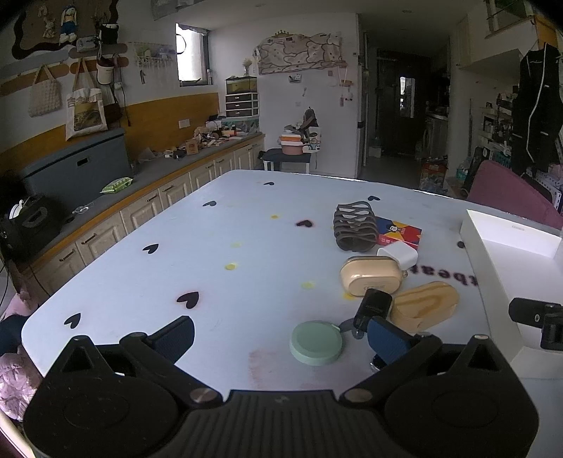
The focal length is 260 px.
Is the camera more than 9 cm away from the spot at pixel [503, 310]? Yes
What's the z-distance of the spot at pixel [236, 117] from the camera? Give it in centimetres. Roughly 251.6 cm
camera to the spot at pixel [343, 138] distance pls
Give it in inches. Roughly 97.7 in
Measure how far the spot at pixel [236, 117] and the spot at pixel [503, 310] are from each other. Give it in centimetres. Roughly 287.9 cm
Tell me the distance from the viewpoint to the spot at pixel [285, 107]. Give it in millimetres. Roughly 2492 mm
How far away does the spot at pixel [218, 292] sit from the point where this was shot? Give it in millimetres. Roughly 306 mm
